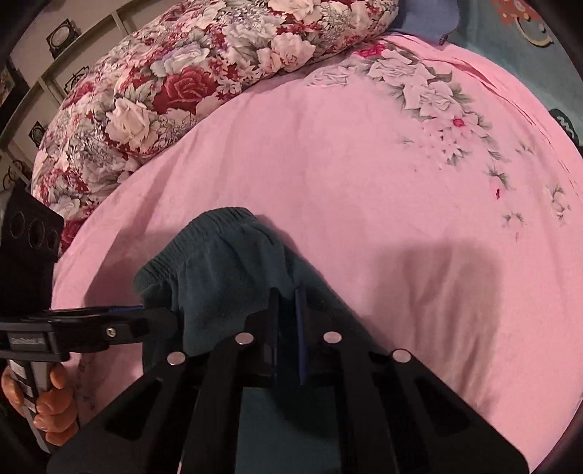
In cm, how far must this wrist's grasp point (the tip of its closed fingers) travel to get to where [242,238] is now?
5.1

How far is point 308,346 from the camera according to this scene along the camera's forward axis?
0.246 feet

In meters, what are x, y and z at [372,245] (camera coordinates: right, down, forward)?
(0.054, 0.005, 0.136)

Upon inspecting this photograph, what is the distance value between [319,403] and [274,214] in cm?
12.7

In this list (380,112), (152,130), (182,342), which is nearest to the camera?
(182,342)

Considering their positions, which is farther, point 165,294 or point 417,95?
point 417,95

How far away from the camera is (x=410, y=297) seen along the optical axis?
11.8 centimetres

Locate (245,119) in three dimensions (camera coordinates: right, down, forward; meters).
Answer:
(-0.048, -0.133, 0.222)

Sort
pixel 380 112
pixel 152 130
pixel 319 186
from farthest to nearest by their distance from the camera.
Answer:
pixel 152 130
pixel 380 112
pixel 319 186

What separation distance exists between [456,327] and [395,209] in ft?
0.295

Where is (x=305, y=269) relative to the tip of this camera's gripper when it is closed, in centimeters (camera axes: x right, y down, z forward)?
(0.9, -1.8, 0.6)

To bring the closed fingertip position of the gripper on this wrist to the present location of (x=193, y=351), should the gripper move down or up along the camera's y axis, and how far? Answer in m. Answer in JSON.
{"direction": "down", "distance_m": 0.033}

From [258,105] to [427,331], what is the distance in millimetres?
270

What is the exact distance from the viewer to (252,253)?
14.2 cm

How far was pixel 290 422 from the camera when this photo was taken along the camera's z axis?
9.3 cm

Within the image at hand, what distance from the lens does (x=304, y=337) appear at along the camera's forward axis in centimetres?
7.9

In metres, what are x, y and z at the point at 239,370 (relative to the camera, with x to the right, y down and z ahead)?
(-0.016, 0.043, 0.063)

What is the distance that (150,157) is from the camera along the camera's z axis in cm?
23.8

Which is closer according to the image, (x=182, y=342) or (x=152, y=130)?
(x=182, y=342)

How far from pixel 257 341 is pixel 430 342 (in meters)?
0.101

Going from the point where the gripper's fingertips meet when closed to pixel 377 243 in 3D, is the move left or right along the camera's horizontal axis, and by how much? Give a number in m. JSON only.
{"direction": "right", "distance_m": 0.056}

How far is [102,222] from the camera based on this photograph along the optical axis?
211 millimetres

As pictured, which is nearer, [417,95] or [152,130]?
[417,95]

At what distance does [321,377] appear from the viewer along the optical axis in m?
0.064

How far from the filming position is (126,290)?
0.531 feet

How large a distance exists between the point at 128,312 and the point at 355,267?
136 mm

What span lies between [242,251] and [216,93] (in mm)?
213
